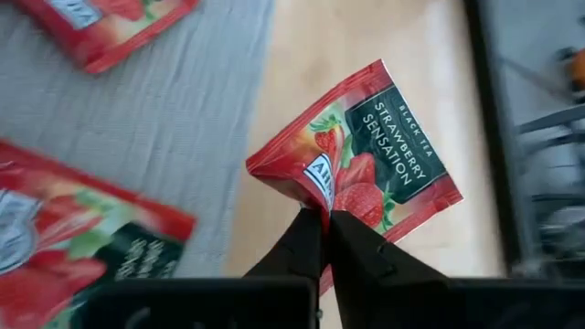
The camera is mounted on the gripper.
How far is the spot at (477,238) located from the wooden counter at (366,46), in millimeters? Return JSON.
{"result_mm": 179}
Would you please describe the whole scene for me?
A black gripper is holding a red strawberry-flavoured black tea packet over a light wooden surface. More red packets lie on a grey textured surface to the left, out of focus. On the right, a dark edge borders a blurry area with dark and metallic-looking shapes and a bit of orange.
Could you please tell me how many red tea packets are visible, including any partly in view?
There are three red tea packets visible.
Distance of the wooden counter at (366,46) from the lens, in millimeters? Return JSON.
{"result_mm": 226}
